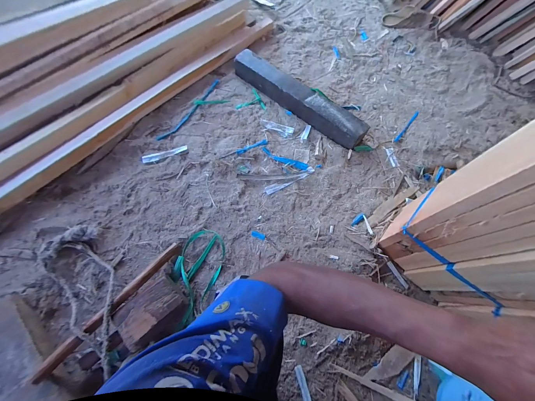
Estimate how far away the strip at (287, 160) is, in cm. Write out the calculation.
Edges: (262, 149), (308, 167)
Physical span ≈ 20.0 cm
Span in pixels = sqrt((308 - 262)^2 + (167 - 149)^2) = 49 px
Focal length ≈ 230 px
Distance from the camera = focal length * physical span / span in pixels = 230 * 20.0 / 49 = 93.9 cm
